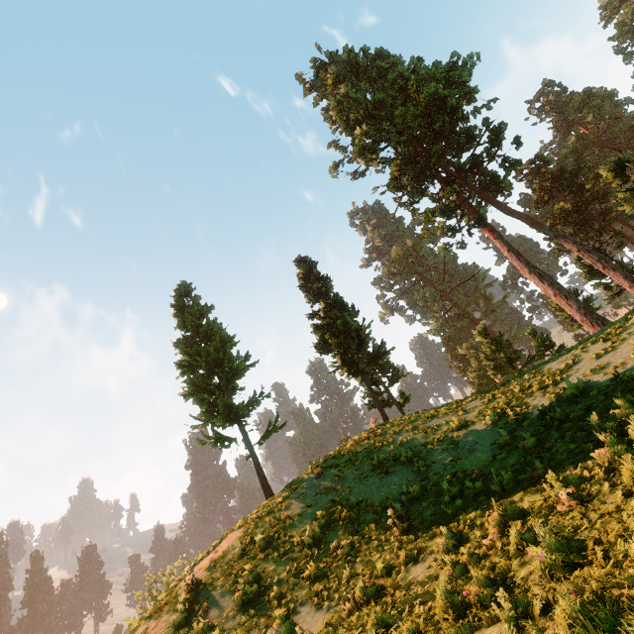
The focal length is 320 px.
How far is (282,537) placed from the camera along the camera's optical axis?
38.0ft

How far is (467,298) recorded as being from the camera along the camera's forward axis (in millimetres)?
70312

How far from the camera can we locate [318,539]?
35.3 ft

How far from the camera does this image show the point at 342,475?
1372 cm

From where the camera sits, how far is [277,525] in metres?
12.4

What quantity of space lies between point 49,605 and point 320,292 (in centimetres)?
11274

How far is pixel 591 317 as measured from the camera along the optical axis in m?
22.1

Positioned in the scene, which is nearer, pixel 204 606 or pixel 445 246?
pixel 204 606

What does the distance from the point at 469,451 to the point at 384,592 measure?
5419 mm

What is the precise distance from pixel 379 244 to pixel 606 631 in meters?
72.5

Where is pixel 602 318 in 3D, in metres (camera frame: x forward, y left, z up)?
(21.86, -19.71, -0.10)

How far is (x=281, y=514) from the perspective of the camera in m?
13.1

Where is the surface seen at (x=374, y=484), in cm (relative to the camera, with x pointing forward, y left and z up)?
(1231, -225, -652)

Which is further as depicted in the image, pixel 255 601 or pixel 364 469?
pixel 364 469

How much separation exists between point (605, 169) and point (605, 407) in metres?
15.0

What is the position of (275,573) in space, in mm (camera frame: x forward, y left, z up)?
(10125, 1313, -8179)

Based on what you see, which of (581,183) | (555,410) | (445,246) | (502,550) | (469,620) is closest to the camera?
(469,620)

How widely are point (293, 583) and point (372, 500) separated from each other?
3.68 metres

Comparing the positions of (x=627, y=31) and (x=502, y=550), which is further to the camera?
(x=627, y=31)

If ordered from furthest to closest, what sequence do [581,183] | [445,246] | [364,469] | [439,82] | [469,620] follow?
[581,183] → [439,82] → [445,246] → [364,469] → [469,620]

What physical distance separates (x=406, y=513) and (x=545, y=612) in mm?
7099

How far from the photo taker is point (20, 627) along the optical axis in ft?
249

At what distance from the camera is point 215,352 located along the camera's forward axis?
66.1 ft
